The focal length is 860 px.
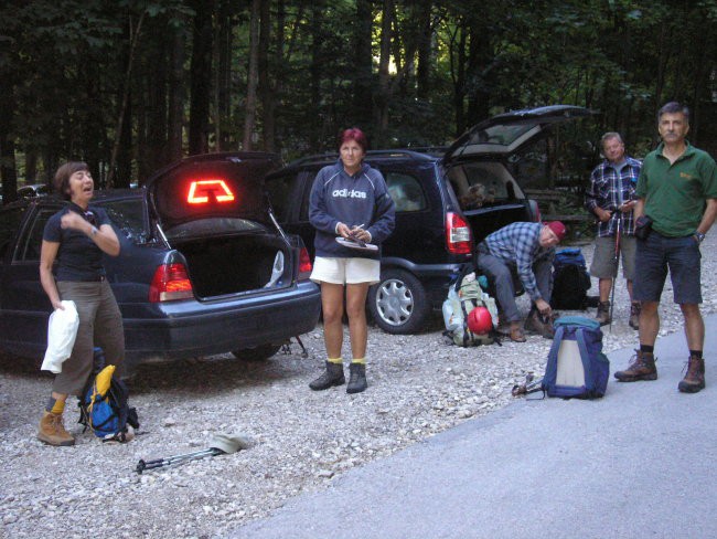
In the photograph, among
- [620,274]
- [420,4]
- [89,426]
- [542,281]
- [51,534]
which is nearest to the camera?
[51,534]

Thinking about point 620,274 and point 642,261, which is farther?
point 620,274

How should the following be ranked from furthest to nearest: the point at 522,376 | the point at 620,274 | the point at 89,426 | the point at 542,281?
the point at 620,274 > the point at 542,281 > the point at 522,376 > the point at 89,426

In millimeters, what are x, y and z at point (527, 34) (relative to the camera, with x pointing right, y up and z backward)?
(3335, 4616, -16859)

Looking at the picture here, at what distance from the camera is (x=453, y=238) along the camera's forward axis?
862cm

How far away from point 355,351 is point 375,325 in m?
2.91

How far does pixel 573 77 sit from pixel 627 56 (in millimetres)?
4538

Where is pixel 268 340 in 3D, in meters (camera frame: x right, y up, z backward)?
(-0.71, -0.57, -6.81)

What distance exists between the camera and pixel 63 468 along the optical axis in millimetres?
5152

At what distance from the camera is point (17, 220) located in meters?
7.41

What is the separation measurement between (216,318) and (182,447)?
124cm

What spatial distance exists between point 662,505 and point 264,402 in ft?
10.5

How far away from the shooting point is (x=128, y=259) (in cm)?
647

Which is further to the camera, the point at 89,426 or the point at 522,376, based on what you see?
the point at 522,376

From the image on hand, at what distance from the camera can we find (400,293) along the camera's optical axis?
354 inches

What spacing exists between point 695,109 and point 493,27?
14.3 m

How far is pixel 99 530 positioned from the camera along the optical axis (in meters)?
4.18

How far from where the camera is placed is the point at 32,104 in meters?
13.0

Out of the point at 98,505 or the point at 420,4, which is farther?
the point at 420,4

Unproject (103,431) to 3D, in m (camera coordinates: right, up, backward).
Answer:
(-1.67, -1.06, -5.60)

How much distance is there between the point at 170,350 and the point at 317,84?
1240cm

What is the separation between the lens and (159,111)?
1809 cm

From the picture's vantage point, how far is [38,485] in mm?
4859
